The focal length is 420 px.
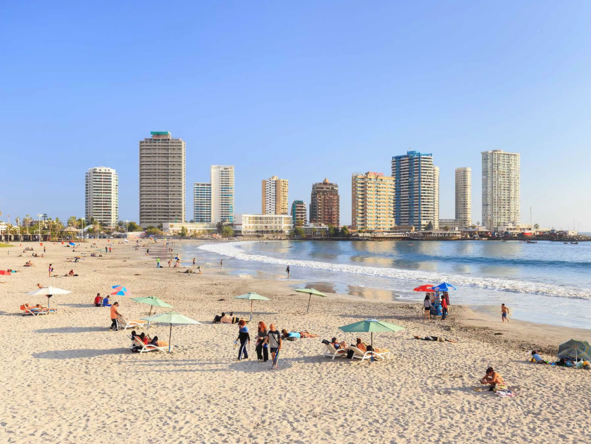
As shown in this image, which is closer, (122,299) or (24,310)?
(24,310)

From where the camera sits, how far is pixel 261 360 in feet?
42.6

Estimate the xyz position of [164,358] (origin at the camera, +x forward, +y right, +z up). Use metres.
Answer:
(13.12, -4.10, -4.27)

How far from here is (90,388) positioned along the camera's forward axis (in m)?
10.5

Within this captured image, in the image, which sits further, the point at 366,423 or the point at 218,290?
the point at 218,290

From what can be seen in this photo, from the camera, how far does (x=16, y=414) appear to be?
29.4ft

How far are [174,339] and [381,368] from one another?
296 inches

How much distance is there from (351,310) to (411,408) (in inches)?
516

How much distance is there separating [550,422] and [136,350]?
458 inches

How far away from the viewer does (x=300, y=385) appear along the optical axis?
1105 centimetres

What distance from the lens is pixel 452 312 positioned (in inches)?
890

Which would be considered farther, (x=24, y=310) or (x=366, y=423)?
(x=24, y=310)

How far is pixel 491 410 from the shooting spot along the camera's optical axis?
9.38 meters

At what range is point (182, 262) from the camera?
196ft

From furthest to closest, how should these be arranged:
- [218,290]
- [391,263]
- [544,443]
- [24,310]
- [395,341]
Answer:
[391,263], [218,290], [24,310], [395,341], [544,443]

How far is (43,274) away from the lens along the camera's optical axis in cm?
3653

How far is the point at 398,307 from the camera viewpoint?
78.3 feet

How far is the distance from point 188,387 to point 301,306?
1355 cm

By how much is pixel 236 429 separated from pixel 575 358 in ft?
35.8

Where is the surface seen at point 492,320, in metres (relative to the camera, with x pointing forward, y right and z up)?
(20.86, 9.99, -4.99)

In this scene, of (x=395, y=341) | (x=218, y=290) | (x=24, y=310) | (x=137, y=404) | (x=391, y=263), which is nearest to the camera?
(x=137, y=404)

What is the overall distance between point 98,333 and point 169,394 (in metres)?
7.12

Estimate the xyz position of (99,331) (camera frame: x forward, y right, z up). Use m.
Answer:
(16.19, -7.54, -4.24)
